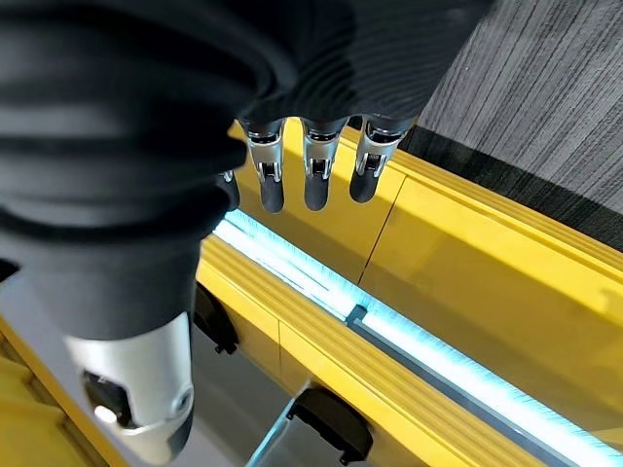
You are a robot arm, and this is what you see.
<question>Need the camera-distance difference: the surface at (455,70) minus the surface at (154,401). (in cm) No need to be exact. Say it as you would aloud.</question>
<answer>fifty-one centimetres</answer>
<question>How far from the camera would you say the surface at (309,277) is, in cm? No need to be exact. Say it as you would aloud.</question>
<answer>one hundred five centimetres</answer>
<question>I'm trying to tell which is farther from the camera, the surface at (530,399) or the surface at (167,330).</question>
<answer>the surface at (530,399)</answer>
